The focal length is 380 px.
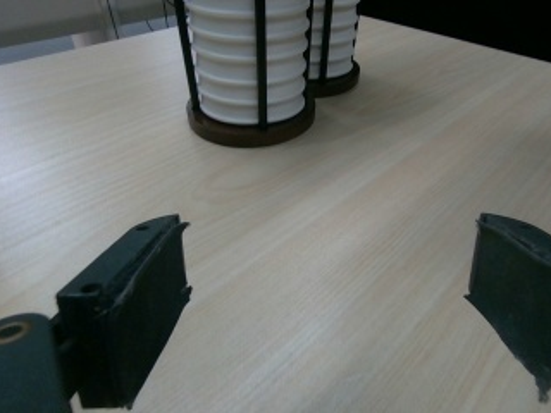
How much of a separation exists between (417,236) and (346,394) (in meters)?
0.102

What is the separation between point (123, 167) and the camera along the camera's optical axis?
10.53 inches

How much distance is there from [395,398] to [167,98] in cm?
30.8

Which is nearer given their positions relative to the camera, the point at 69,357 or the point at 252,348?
the point at 69,357

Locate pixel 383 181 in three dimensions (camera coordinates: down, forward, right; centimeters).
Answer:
(-1.7, 25.1, 7.4)

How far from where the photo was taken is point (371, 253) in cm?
20.2

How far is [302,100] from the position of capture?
11.64 inches

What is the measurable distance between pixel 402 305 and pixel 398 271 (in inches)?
0.86

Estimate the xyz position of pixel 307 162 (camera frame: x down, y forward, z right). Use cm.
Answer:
(-3.2, 26.9, 2.3)

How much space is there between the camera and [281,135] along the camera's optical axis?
11.21 inches

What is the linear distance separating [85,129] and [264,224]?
18.5cm

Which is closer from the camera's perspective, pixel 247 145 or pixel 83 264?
pixel 83 264

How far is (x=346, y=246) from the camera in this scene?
0.206 metres

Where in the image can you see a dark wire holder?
(252,129)

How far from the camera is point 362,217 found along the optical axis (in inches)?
8.80

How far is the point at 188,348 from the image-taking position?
0.533ft

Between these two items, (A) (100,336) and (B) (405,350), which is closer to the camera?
(A) (100,336)

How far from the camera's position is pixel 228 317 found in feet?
0.569
